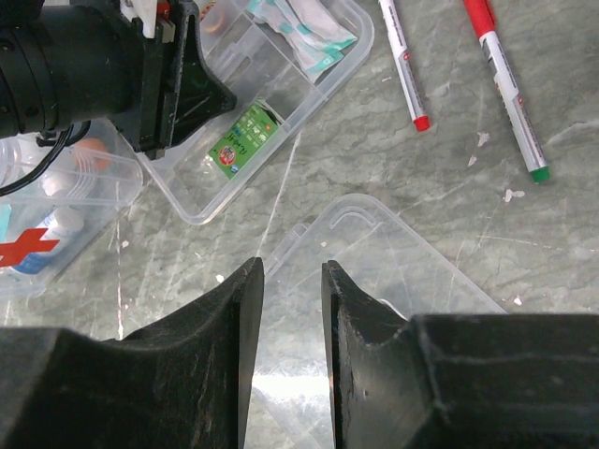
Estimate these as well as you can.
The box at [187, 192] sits 20.9 centimetres from the gripper's fingertips.
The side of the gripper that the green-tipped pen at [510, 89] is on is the right.
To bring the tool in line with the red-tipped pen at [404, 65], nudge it right.
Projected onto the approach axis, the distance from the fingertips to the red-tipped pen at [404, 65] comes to 16.0 centimetres.
